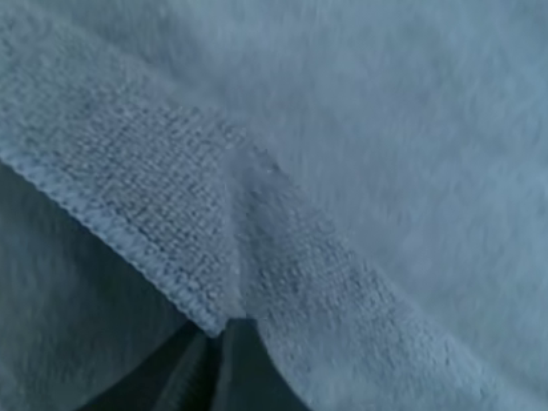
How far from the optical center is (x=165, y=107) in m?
0.13

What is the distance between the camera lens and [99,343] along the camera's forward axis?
0.13 meters

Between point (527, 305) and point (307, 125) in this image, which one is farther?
point (527, 305)

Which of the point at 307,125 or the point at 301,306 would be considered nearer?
the point at 301,306

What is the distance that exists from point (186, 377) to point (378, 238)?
10.2 centimetres

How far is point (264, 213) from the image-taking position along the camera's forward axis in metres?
0.13

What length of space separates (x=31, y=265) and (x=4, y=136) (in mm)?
31

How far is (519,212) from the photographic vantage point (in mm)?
222

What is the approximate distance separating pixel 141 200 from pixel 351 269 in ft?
0.20

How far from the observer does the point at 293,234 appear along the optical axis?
0.448 feet

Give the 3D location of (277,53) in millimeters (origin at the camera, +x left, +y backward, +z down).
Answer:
(-1, -176, -52)

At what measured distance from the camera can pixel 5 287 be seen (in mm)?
119

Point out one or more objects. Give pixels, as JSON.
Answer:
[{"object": "towel", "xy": [281, 158]}]

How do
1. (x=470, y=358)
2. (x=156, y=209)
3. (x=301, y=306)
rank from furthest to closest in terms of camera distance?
1. (x=470, y=358)
2. (x=301, y=306)
3. (x=156, y=209)

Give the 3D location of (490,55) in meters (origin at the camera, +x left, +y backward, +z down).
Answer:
(-0.100, -0.237, -0.069)

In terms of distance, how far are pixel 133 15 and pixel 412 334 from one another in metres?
0.12

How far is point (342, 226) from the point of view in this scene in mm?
170

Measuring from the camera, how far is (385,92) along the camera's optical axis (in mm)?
198
